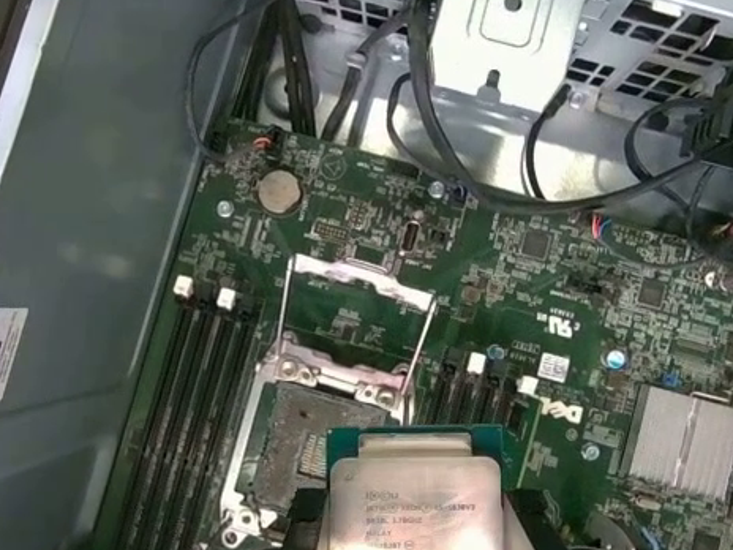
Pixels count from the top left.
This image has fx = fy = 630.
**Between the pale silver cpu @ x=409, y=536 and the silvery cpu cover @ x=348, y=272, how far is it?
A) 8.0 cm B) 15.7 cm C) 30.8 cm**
B) 15.7 cm

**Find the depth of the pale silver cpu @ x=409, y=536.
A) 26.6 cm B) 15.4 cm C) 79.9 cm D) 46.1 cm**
B) 15.4 cm

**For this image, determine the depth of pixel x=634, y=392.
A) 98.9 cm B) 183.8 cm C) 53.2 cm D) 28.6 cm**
D) 28.6 cm

